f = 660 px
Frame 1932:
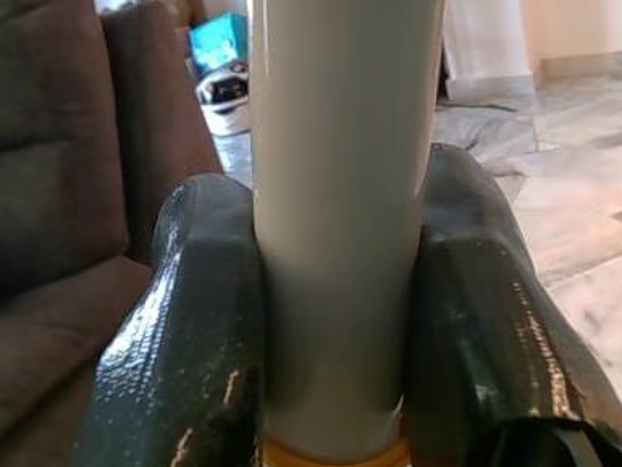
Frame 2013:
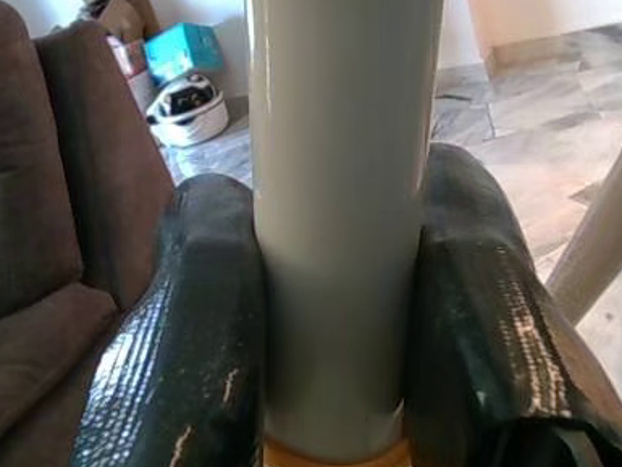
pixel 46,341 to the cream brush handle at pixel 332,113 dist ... 31.4 inches
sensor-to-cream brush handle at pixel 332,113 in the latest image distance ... 2.6 inches
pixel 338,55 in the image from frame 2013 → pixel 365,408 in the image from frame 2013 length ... 1.8 inches
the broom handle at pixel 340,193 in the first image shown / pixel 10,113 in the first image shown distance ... 32.4 inches
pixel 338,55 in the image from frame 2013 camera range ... 2.5 inches
